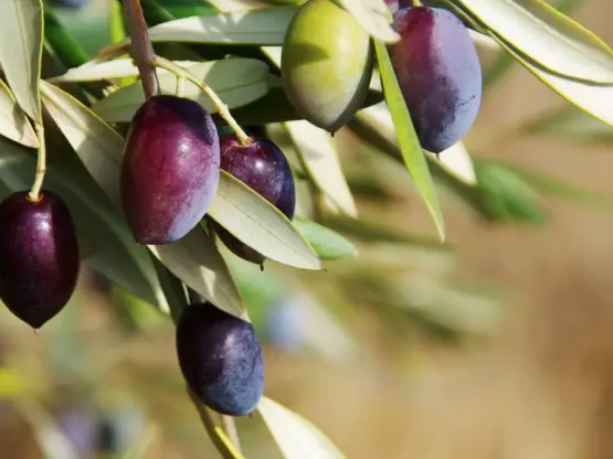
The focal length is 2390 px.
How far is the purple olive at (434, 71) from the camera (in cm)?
38.8
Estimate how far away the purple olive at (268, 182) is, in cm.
40.4
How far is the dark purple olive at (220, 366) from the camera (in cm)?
42.5
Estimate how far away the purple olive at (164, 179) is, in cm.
38.6
